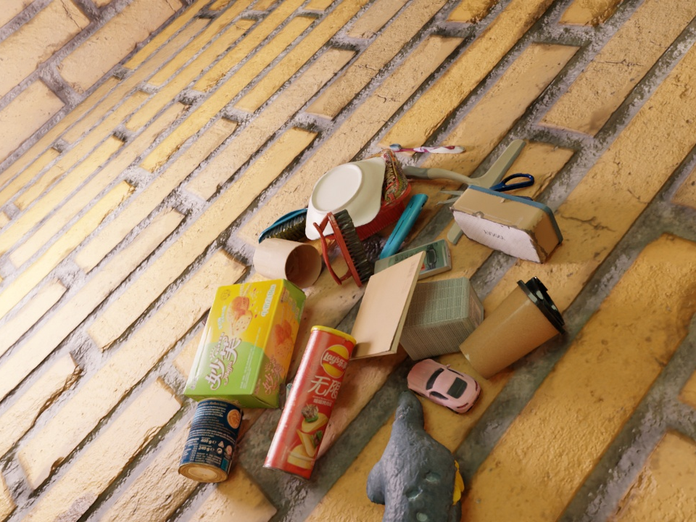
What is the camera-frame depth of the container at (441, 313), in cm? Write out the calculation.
Opposite edges: (404, 320), (483, 319)
Real size across the line of sight: about 11.5 cm
Size in pixels = sqrt((483 - 404)^2 + (320 - 319)^2) = 79 px
Focal length: about 670 px
Depth = focal length * real size / size in pixels = 670 * 11.5 / 79 = 97.5 cm
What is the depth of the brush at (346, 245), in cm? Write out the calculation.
Opposite edges: (327, 214), (362, 286)
Real size across the line of sight: about 13.6 cm
Size in pixels = sqrt((362 - 327)^2 + (286 - 214)^2) = 80 px
Depth = focal length * real size / size in pixels = 670 * 13.6 / 80 = 113.9 cm
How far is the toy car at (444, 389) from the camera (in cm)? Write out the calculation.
Opposite edges: (410, 369), (476, 399)
Real size across the line of sight: about 10.2 cm
Size in pixels = sqrt((476 - 410)^2 + (399 - 369)^2) = 72 px
Depth = focal length * real size / size in pixels = 670 * 10.2 / 72 = 94.9 cm
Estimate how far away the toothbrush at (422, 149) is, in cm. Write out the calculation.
Opposite edges: (389, 147), (465, 150)
Real size across the line of sight: about 15.0 cm
Size in pixels = sqrt((465 - 389)^2 + (150 - 147)^2) = 76 px
Depth = focal length * real size / size in pixels = 670 * 15.0 / 76 = 132.2 cm
